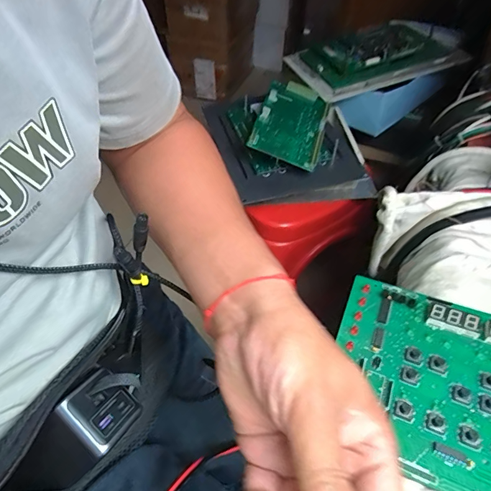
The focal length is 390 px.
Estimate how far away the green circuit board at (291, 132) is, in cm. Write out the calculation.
Edges: (307, 87), (278, 159)
True size ≈ 13.8 cm
Size in pixels = sqrt((307 - 278)^2 + (159 - 87)^2) = 78 px
Distance = focal length * true size / size in pixels = 390 * 13.8 / 78 = 69.0 cm
